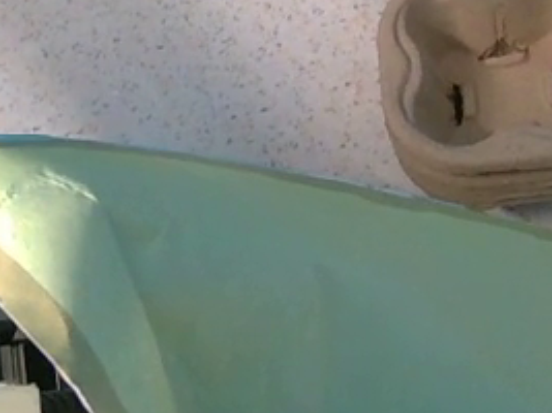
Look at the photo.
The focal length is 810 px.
**Question:** What's the depth to the point at 75,372?
**Answer:** About 0.078 m

**Question:** How far away from the viewer does the point at 273,15 sit?
**Answer:** About 0.499 m

**Question:** What's the range from the camera to the point at 247,122?
**Answer:** About 0.474 m

**Question:** Measure how much further back the point at 338,40 is relative to the point at 321,350.
**Answer:** About 0.358 m

**Question:** Please determine how far apart the point at 321,350 and the point at 273,15 are.
**Answer:** About 0.403 m

**Question:** Estimate how far the point at 75,372 lies from the point at 294,248 in the physical scene.
**Answer:** About 0.052 m

**Question:** what depth is the point at 428,3 at
**Answer:** About 0.378 m

**Question:** camera to the point at 294,248 distance pls
**Answer:** About 0.124 m

